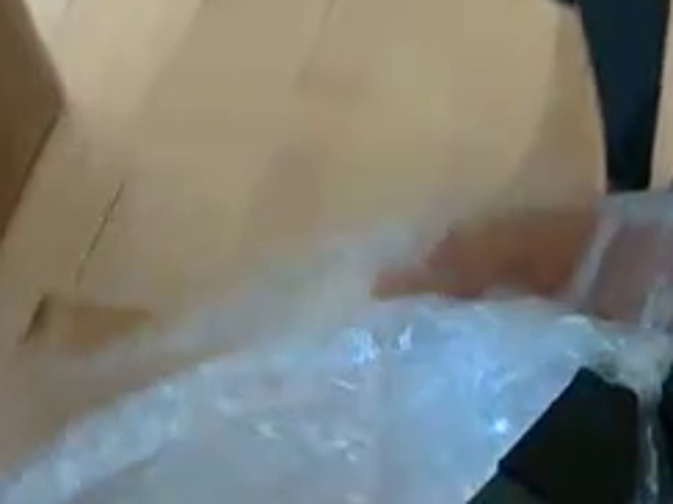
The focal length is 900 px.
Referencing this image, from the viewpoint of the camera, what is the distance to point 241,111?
33.7cm

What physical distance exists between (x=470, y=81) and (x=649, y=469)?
26.9 centimetres

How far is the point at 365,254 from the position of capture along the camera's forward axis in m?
0.299

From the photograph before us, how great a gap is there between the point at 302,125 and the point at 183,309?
0.082 meters

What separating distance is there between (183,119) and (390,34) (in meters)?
0.086

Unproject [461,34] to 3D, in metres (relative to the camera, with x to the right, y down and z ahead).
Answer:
(0.051, -0.088, 0.357)

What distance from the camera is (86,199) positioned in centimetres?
31.7

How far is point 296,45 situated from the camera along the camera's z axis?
355mm

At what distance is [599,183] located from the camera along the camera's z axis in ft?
1.019

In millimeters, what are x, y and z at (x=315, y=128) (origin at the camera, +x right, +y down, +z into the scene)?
(-6, -44, 331)

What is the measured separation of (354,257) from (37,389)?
0.098m

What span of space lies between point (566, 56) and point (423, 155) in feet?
0.259

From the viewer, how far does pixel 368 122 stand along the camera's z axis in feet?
1.088

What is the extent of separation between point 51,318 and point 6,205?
44mm

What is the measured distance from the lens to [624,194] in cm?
19.6

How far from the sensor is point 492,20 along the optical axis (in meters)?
0.360

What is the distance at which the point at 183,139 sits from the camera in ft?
1.085

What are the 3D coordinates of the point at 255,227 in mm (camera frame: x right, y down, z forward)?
(-24, -8, 307)
